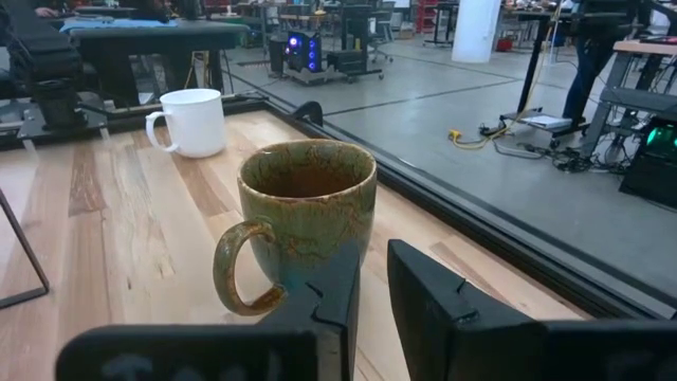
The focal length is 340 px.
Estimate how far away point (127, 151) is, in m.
0.560
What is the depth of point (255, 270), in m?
0.316
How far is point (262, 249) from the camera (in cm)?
23.9
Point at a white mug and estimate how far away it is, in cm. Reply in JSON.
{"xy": [191, 111], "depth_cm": 49.1}
